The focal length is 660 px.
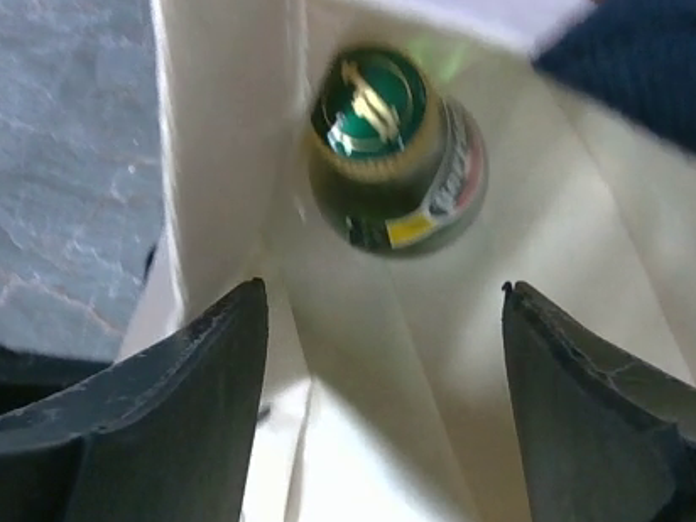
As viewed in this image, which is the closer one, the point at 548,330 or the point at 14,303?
the point at 548,330

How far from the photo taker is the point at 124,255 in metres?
0.354

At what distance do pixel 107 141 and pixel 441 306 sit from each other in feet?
0.646

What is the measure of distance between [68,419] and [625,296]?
268mm

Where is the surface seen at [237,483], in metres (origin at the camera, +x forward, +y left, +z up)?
(0.123, 0.020, -0.040)

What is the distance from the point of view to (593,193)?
297 mm

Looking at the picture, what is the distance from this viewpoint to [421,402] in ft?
1.024

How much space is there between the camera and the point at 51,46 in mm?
362

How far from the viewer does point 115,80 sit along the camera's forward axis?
1.160 feet

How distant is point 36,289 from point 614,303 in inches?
11.72

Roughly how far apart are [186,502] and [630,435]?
0.059m

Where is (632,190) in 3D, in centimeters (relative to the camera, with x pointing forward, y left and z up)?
(28.9, -12.9, 3.2)

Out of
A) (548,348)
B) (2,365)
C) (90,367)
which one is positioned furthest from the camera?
(90,367)

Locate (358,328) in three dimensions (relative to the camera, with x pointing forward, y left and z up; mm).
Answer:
(306, -5, -31)

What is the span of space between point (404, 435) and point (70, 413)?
24.1cm

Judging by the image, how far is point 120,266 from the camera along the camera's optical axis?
355 mm

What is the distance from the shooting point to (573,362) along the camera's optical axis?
0.097 m

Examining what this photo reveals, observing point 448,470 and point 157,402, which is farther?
point 448,470

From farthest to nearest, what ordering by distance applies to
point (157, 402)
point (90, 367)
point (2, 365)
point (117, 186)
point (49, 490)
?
point (117, 186), point (90, 367), point (2, 365), point (157, 402), point (49, 490)

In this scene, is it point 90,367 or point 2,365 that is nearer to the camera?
point 2,365

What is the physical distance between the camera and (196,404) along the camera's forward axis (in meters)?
0.096

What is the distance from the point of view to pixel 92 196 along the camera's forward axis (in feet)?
1.175
